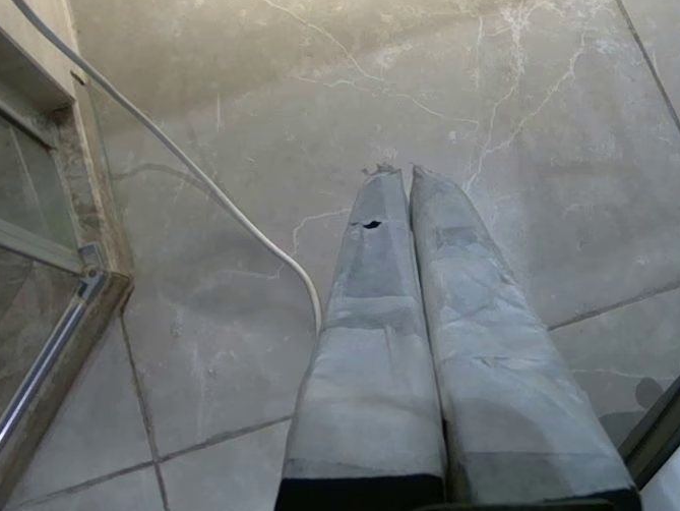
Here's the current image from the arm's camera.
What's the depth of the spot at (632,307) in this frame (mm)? 598
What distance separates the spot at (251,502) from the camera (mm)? 571
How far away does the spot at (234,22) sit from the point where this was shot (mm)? 669
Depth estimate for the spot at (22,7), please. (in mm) 523
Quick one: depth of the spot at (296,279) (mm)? 612
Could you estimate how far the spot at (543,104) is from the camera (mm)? 641
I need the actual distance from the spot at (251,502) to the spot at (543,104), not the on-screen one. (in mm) 463
